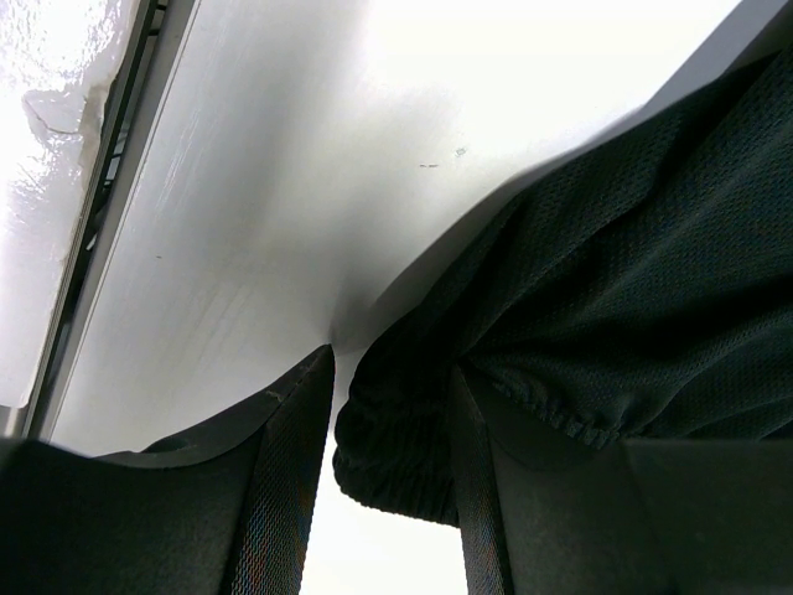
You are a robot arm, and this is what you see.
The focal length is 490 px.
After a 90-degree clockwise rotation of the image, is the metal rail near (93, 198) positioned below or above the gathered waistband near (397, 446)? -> above
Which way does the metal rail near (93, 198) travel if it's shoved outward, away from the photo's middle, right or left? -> left
